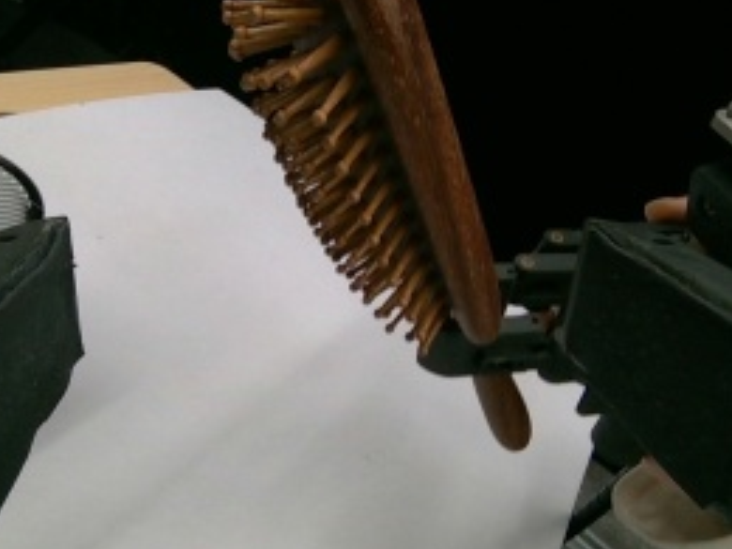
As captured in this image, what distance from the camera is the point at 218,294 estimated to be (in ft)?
1.375

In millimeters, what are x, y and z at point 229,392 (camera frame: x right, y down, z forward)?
(-82, 71, 361)

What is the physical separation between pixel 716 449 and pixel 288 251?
17.00 inches

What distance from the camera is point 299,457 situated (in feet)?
1.156

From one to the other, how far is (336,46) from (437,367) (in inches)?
5.04

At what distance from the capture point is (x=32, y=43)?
37.89 inches

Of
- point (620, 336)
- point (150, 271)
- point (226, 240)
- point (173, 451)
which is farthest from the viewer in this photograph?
point (226, 240)

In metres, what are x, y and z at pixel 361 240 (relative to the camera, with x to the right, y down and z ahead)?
(-0.002, -0.009, 0.154)

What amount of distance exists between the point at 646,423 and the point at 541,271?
160mm

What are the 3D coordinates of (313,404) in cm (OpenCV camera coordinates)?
(-3.4, 8.1, 38.7)

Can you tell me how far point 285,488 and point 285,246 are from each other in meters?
0.220

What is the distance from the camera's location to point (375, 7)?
122mm

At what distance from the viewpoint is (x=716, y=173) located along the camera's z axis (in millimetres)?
220

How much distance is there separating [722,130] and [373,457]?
254 mm

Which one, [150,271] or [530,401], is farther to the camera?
[530,401]

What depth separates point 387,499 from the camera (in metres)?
0.361

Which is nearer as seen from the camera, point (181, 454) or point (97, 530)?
point (97, 530)

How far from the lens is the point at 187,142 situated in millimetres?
549

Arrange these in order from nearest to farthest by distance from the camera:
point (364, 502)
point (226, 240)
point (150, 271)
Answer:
point (364, 502) < point (150, 271) < point (226, 240)

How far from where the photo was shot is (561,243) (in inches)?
10.15

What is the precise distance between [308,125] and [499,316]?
0.255ft

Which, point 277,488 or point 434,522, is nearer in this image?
point 277,488

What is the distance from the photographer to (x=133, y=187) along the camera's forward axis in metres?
0.462
